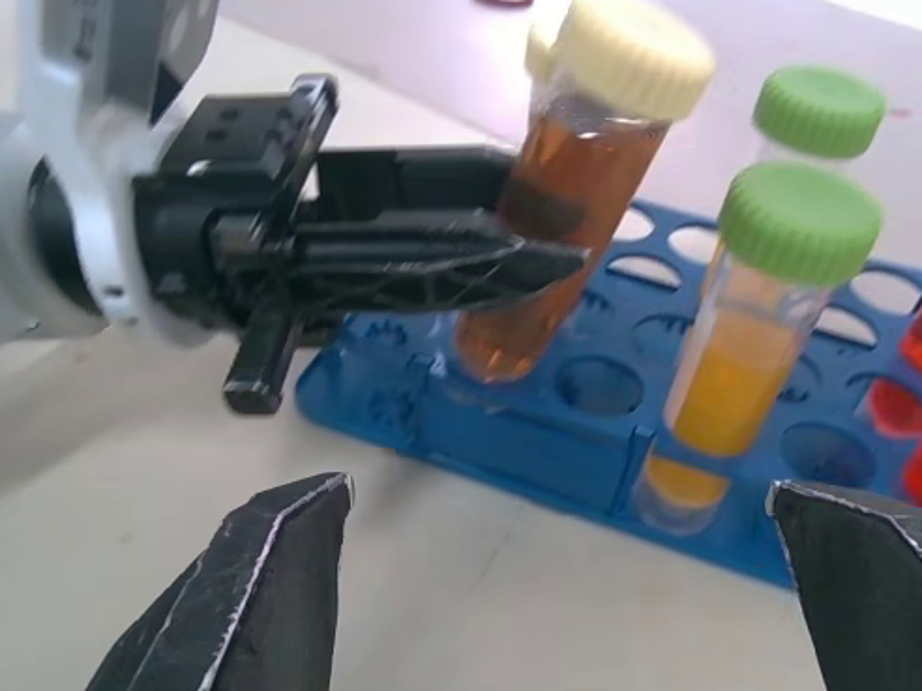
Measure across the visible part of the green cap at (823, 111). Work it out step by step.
Physical span ~ 3.3 cm
Edge pixels: (761, 89), (875, 131)
Span in the image = sqrt((875 - 761)**2 + (131 - 89)**2) = 121 px
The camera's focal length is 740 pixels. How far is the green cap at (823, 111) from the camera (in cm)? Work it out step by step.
Depth = focal length * physical span / span in the image = 740 * 3.3 / 121 = 20.2 cm
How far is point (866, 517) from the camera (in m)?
0.080
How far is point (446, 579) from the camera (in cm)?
23.0
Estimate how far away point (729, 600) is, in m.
0.238
